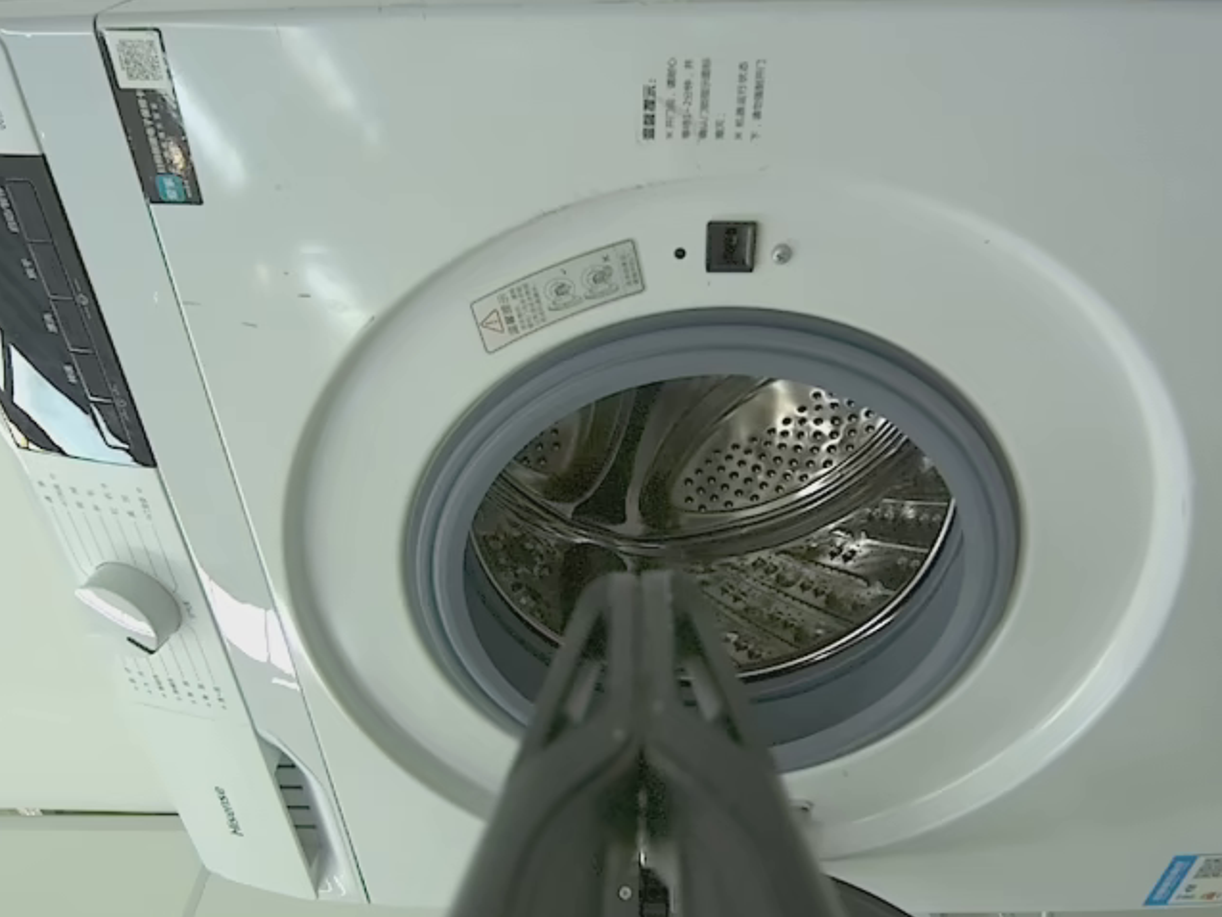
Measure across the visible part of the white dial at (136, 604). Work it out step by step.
Real size ≈ 5.3 cm
Edges: (94, 570), (171, 633)
Apparent size = √((171 − 94)² + (633 − 570)²) = 99 px
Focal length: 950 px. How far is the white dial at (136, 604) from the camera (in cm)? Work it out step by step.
Distance = focal length × real size ÷ apparent size = 950 × 5.3 ÷ 99 = 50.9 cm
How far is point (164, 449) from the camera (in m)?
0.473
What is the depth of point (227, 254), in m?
0.405
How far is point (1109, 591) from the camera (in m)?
0.531
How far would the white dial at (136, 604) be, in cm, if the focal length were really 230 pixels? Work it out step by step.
Distance = focal length × real size ÷ apparent size = 230 × 5.3 ÷ 99 = 12.3 cm
